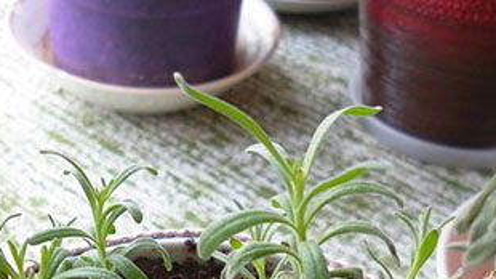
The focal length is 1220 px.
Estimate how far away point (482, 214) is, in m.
0.282
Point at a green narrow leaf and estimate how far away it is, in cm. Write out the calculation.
Location: (236, 119)
Endpoints: (175, 74), (292, 169)
Size in the image = sqrt((292 - 175)^2 + (169 - 74)^2) = 151 px
Physical size ≈ 3.8 cm
Distance from the camera = focal length * physical size / size in the image = 1220 * 3.8 / 151 = 30.7 cm
